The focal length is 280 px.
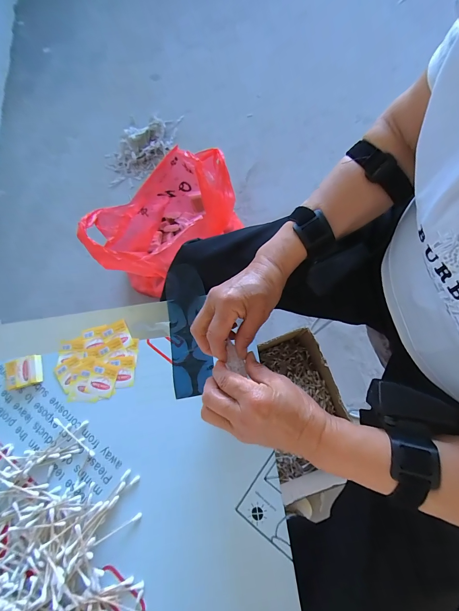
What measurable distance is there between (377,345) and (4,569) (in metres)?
0.565

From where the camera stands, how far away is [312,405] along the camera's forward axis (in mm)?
275

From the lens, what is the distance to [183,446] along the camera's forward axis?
0.374 meters

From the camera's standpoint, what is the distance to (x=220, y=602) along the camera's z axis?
1.043 feet

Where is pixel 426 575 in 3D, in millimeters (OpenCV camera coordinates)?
(217, 298, 307)

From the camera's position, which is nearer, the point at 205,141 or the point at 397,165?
the point at 397,165

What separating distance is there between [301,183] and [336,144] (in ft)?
0.749

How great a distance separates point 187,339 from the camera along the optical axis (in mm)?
414

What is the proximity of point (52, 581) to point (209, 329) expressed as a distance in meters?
0.333

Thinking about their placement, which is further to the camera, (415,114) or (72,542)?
(72,542)

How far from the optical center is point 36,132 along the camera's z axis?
116.6 cm

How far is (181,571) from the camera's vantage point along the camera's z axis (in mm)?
327

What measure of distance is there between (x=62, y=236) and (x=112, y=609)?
1.117 m

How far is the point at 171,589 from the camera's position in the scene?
322 mm

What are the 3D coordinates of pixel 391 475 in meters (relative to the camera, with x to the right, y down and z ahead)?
(0.136, 0.144, 0.235)

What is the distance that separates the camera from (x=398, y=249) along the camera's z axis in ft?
1.046

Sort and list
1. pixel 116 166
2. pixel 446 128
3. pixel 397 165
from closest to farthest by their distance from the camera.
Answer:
pixel 446 128 → pixel 397 165 → pixel 116 166

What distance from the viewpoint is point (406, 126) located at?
0.264 metres

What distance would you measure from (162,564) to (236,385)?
0.821 ft

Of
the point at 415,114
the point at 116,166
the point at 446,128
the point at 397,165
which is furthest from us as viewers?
the point at 116,166

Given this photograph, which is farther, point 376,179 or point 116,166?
point 116,166

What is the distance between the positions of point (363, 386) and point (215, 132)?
1.123 m

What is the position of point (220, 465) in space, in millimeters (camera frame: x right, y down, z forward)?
(-12, 210, 365)
